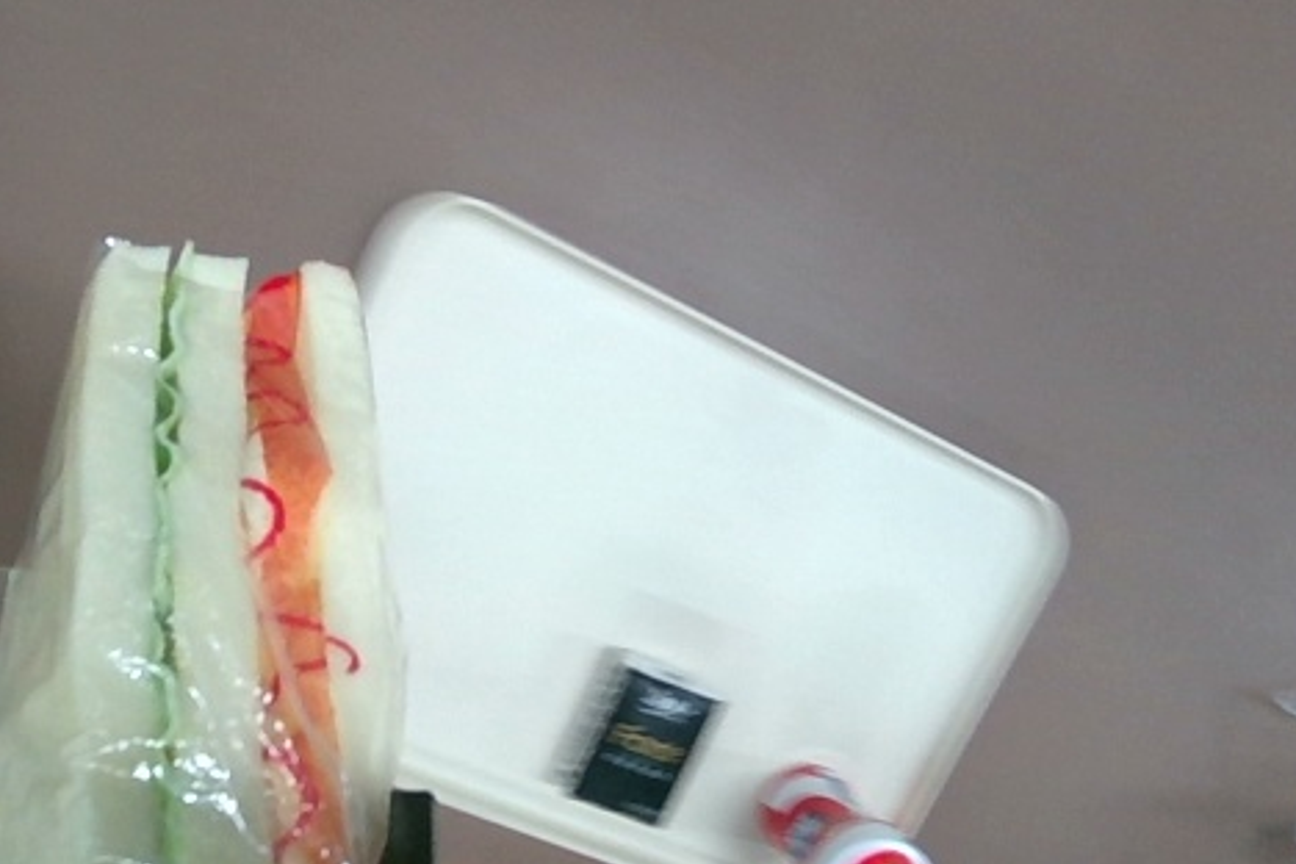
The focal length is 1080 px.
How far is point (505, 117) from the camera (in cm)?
48.1
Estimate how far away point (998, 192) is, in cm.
52.5
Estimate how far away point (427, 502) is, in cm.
50.6
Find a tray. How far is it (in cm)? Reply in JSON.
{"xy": [751, 499], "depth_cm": 53.2}
